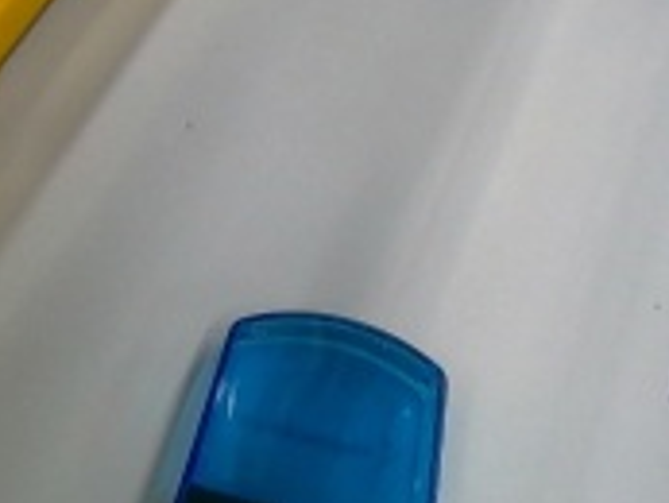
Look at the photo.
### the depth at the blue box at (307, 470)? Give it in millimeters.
173 millimeters

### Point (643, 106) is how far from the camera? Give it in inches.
9.8 inches

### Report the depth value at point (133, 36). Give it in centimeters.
24.3 centimeters

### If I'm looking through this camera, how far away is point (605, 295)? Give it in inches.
8.7 inches

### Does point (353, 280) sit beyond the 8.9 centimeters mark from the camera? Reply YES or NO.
YES

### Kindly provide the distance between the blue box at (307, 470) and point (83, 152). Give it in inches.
4.2 inches

